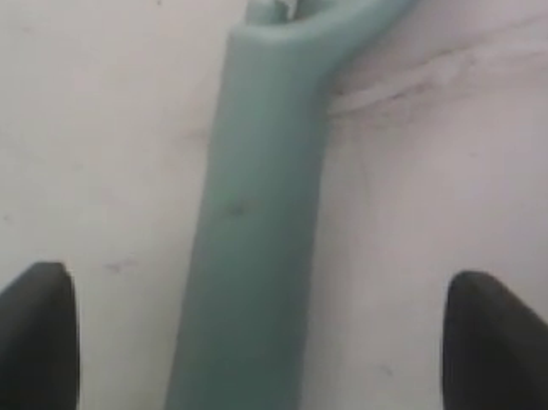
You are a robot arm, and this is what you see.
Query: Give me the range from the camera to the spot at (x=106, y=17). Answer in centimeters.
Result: 12.8 centimeters
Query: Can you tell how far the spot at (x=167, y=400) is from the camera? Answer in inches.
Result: 5.5 inches
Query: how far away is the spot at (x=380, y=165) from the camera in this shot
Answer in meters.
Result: 0.146 meters
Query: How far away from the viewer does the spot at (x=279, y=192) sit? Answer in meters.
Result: 0.129 meters
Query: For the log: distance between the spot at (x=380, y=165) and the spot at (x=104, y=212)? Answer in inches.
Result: 1.9 inches
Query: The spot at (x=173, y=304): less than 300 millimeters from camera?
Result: yes
